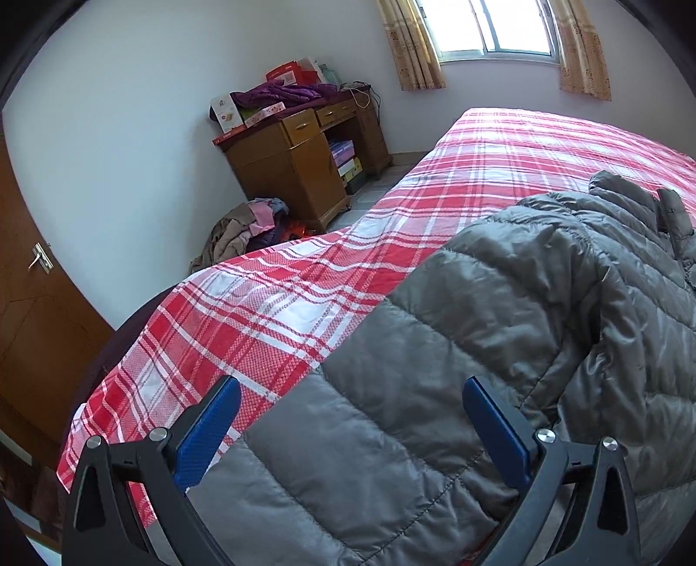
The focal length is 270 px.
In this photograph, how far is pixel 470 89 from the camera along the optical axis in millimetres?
1404

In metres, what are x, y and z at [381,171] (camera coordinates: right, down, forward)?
(0.270, -1.095, 2.091)

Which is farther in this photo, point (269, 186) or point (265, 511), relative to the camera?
point (269, 186)

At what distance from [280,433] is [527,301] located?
0.183 m

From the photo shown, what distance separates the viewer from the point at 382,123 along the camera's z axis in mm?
1979

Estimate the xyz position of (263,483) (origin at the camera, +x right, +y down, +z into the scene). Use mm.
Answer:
(-51, 108, 124)

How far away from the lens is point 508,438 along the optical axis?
0.223 feet

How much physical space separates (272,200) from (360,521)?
5.429 feet

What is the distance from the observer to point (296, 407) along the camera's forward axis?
160 millimetres

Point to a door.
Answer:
(31, 305)

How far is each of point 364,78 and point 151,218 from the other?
196.9 cm

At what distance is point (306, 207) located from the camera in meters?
1.520

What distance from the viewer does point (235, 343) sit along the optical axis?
0.238 meters

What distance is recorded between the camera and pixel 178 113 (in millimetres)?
1091

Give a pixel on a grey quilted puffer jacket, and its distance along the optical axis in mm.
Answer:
(500, 327), 150 mm

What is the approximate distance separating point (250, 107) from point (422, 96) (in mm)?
1338

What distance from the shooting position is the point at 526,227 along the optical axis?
17.9 centimetres

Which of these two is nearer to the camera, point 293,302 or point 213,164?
point 293,302

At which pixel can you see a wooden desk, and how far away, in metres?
[300,166], 1.343 metres

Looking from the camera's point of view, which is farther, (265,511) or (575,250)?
(575,250)
